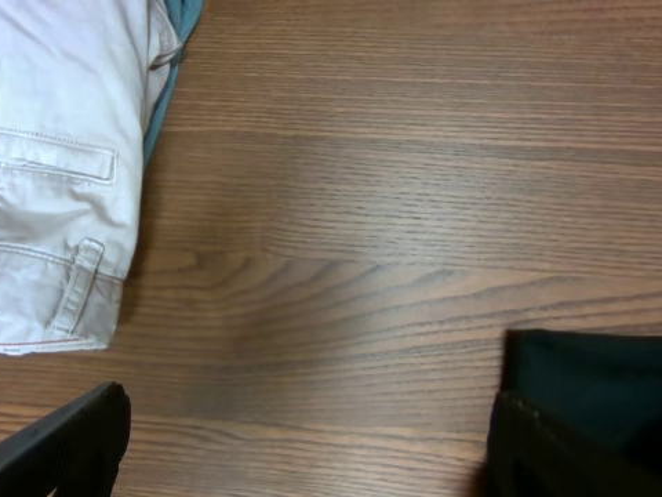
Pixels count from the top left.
Only counting the approach direction, the black fabric at 646,398 is forward of the fingertip plane by seventeen centimetres.
The horizontal offset in the image from the tool tip to the black fabric at 646,398 is twenty-four centimetres right.
